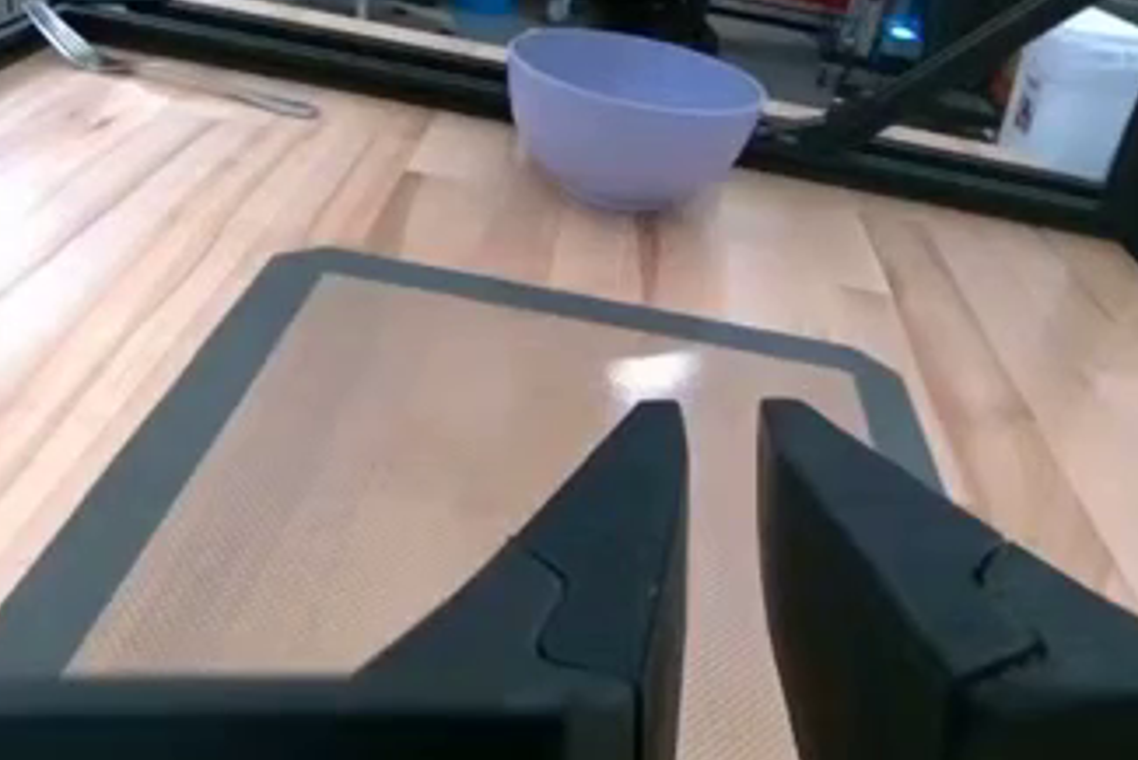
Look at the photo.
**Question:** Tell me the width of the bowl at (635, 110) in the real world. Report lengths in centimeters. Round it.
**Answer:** Around 13 centimeters across.

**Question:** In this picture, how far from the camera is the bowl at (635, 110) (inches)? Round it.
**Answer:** Its depth is about 24 inches.

